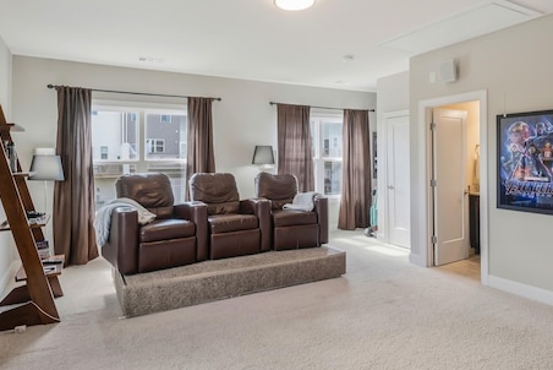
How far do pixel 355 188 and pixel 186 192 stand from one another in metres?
3.04

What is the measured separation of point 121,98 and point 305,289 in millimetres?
3502

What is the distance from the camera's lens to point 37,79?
4805 millimetres

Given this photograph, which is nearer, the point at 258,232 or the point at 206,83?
the point at 258,232

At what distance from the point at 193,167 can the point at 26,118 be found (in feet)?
7.05

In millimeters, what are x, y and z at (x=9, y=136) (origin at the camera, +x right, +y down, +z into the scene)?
(-2506, -458, 3656)

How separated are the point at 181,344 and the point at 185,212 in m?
1.62

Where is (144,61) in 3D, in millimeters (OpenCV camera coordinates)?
(-1715, -1608, 5028)

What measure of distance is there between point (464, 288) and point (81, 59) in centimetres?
514

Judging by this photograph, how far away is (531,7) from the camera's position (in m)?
3.22

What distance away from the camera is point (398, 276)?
4.37m

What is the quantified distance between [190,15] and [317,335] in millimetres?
2837

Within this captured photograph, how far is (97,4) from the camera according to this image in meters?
3.13

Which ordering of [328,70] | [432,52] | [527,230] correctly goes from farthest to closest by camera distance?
[328,70] → [432,52] → [527,230]

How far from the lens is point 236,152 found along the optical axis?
615 cm

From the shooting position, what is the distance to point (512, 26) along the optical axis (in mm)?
3624

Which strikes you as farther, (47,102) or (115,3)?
(47,102)

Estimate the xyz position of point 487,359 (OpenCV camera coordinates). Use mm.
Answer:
(1350, 1108, 2618)

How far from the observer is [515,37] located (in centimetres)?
362

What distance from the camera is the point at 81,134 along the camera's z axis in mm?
4912

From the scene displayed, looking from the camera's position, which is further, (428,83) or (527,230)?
(428,83)

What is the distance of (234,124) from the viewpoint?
6107 mm

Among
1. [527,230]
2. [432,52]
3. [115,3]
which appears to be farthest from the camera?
[432,52]
